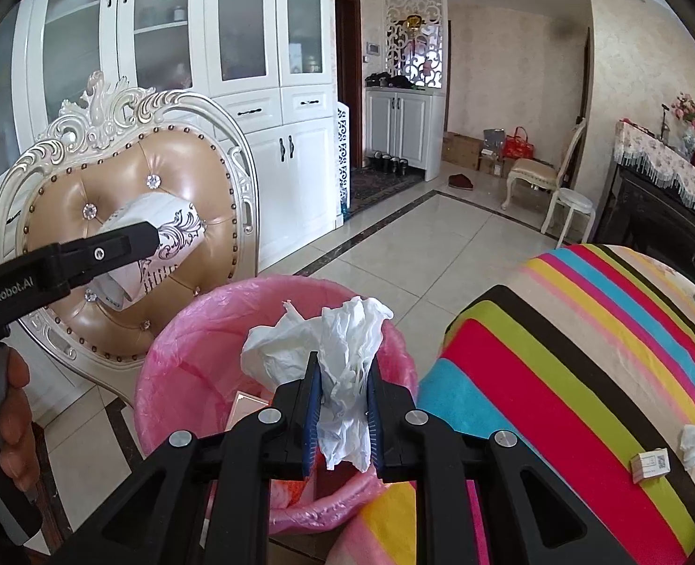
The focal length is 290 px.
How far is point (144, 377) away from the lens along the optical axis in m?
0.199

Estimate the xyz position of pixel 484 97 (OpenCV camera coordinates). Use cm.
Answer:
(182.1, -246.0, 295.8)

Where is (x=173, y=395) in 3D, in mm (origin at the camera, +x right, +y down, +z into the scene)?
(-172, 111, 234)

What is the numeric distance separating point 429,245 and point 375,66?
228.7cm

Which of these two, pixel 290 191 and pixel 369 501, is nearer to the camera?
pixel 369 501

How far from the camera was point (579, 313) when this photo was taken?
0.310m

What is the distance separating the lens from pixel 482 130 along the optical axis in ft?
10.634

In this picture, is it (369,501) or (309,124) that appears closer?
(369,501)

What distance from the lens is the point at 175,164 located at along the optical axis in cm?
40.7

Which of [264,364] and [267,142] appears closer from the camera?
[264,364]

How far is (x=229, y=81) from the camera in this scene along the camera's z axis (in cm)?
97.2

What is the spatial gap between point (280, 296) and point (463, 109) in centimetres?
414.9

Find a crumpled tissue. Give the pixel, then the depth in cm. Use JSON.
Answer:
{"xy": [340, 351], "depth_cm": 12.1}

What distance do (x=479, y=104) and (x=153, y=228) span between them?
420.4 cm

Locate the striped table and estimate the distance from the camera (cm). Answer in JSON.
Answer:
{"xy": [574, 356], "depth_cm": 25.6}

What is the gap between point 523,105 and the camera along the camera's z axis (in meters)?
2.660

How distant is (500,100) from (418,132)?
1529 mm

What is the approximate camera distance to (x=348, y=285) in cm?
156.2

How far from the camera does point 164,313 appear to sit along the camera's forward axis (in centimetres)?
45.4
